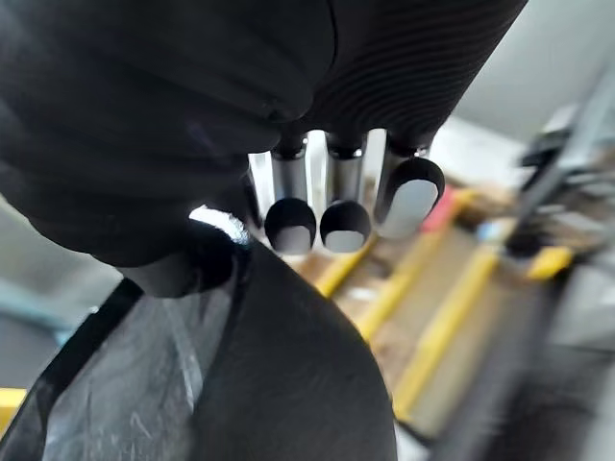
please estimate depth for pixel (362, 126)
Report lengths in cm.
around 8.9 cm
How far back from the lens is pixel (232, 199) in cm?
around 10.7 cm
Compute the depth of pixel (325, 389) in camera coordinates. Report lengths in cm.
around 8.1 cm
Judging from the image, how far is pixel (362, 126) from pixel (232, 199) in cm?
around 5.2 cm
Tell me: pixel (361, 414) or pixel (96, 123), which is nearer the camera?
pixel (96, 123)
